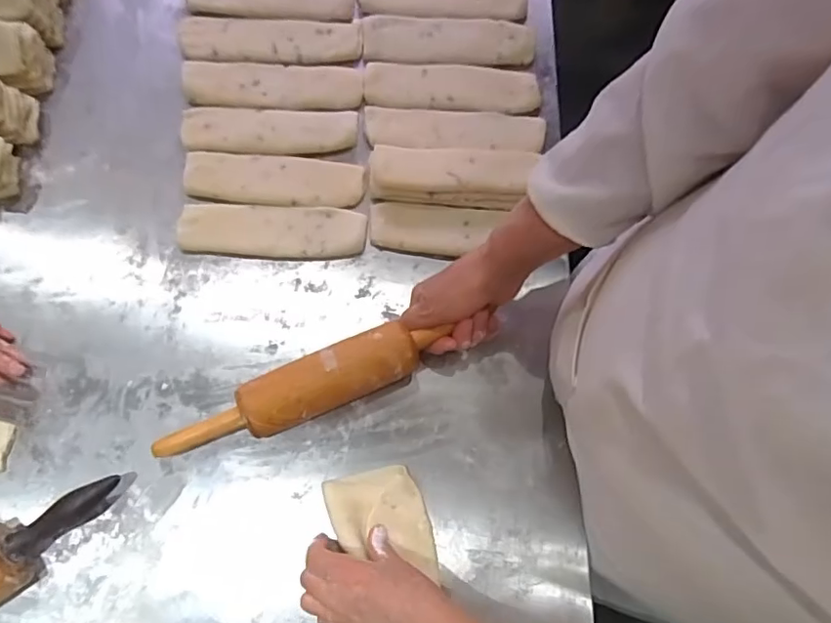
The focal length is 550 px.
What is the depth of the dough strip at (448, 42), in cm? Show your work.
Opposite edges: (362, 39), (535, 44)
Real size ≈ 19.8 cm
Apparent size = √((535 - 362)² + (44 - 39)²) = 173 px
Distance = focal length × real size / apparent size = 550 × 19.8 / 173 = 62.9 cm
